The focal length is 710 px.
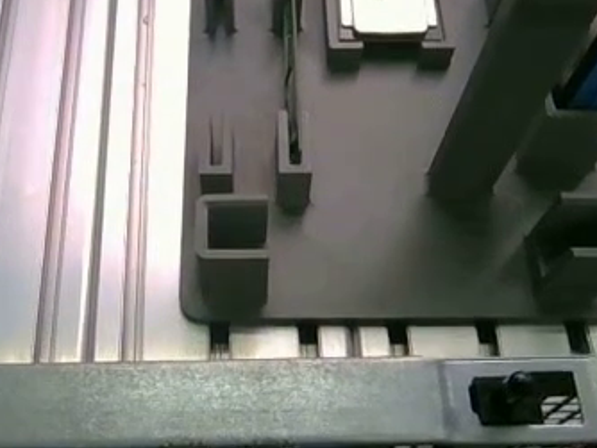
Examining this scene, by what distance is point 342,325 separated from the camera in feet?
1.050

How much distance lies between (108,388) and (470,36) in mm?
331

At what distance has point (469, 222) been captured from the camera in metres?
0.346

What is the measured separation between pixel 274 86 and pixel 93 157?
3.96 inches

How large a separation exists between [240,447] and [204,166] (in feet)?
0.693

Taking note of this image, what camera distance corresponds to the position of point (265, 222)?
0.305m

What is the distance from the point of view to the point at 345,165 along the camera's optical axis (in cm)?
35.7

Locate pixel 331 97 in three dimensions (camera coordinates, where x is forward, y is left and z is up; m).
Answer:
(0.378, -0.016, 0.065)

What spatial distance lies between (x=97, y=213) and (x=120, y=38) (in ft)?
0.375

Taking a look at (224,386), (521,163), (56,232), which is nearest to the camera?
(224,386)

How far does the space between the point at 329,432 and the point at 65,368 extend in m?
0.051

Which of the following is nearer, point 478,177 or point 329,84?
point 478,177

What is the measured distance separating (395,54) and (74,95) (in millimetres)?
173

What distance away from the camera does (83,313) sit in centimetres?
31.1

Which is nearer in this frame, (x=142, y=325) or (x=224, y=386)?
(x=224, y=386)

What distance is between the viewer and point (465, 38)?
402 millimetres

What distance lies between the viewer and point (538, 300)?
327mm

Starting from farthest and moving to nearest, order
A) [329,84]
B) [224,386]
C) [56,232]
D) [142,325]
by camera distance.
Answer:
1. [329,84]
2. [56,232]
3. [142,325]
4. [224,386]

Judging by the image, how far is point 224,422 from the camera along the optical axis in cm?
12.4

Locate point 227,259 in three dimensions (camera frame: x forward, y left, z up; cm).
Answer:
(28.4, 2.9, -1.5)

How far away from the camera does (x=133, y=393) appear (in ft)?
0.411

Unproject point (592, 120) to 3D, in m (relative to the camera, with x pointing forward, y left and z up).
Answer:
(0.334, -0.129, 0.045)

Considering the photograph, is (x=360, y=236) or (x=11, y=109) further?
(x=11, y=109)
